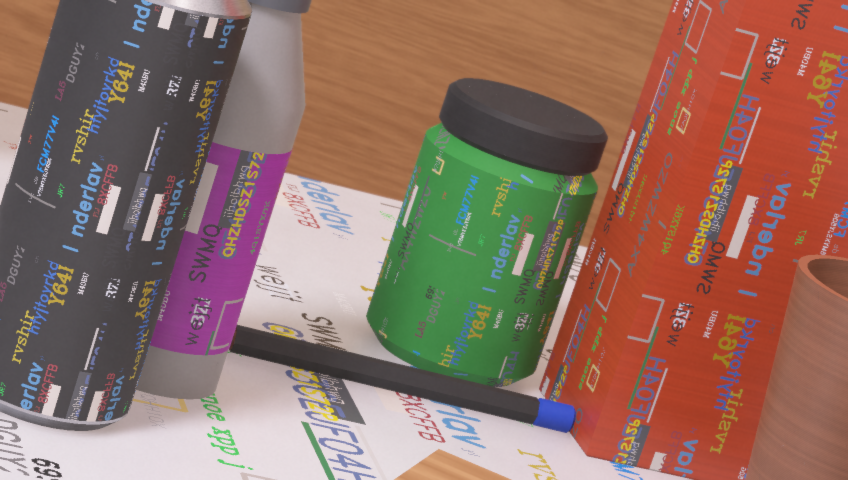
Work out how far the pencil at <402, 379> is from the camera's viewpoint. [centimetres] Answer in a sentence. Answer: It's roughly 97.0 centimeters from the lens.
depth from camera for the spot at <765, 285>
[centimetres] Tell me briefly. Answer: Looks like 96.8 centimeters.
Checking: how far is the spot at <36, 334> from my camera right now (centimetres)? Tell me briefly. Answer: Roughly 83.0 centimeters from the viewpoint.
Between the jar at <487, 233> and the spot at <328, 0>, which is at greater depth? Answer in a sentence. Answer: The spot at <328, 0> is the farther one.
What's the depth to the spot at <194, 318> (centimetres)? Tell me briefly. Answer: Estimated at 89.2 centimeters.
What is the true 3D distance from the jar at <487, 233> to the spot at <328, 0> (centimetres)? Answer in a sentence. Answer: I'd say 269.9 centimeters.
